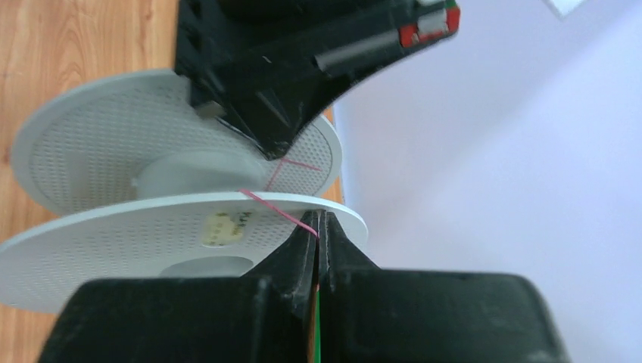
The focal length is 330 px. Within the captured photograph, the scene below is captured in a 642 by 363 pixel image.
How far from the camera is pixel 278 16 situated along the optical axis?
0.331 ft

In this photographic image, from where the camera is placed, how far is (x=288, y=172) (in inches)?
8.65

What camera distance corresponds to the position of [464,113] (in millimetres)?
648

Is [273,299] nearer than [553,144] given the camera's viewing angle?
Yes

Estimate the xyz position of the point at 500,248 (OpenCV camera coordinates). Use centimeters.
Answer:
(33.7, 12.6, 59.4)

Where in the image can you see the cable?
(275, 209)

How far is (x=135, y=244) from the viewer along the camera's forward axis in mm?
136

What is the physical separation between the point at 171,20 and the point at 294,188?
1.410 ft

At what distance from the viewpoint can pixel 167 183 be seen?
0.593 feet

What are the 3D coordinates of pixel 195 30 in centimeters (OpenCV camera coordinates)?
(-4.4, -5.4, 11.8)

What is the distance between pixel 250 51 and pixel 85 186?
14.9 cm

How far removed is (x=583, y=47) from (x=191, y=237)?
0.68 m

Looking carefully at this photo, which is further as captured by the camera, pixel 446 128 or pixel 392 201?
pixel 392 201

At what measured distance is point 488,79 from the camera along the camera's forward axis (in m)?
0.62

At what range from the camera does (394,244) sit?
72.4cm

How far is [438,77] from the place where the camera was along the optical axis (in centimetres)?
68.5

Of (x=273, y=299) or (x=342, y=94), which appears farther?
(x=342, y=94)

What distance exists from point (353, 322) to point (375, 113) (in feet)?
2.53
